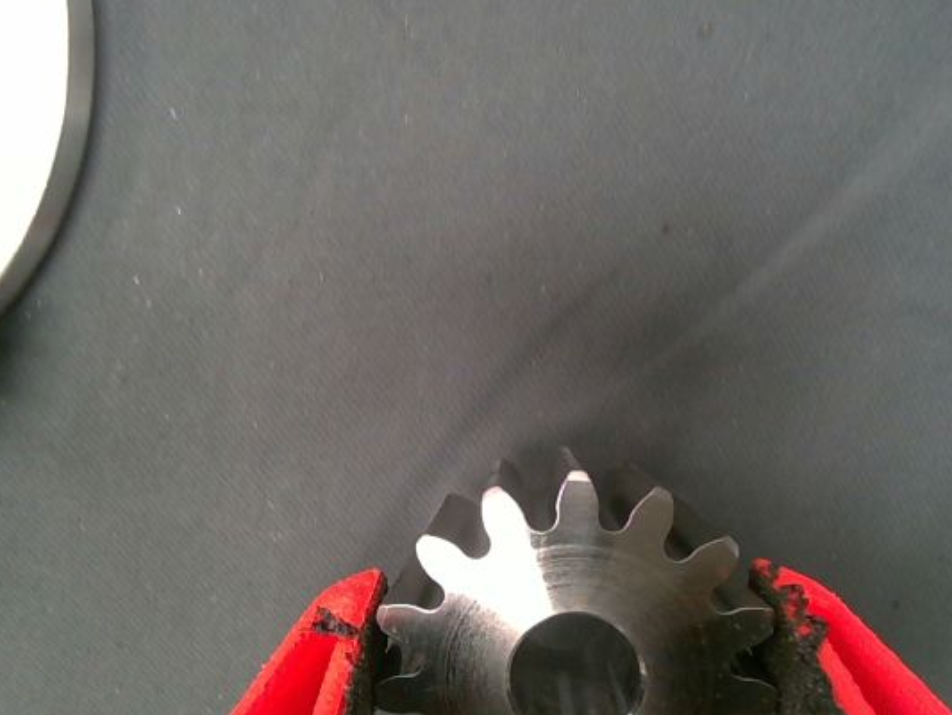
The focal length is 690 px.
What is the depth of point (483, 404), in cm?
13.1
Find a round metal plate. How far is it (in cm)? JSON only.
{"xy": [11, 49], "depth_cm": 10.8}
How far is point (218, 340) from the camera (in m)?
0.126
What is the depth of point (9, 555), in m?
0.134
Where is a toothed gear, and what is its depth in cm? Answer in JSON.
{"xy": [576, 681], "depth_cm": 8.4}
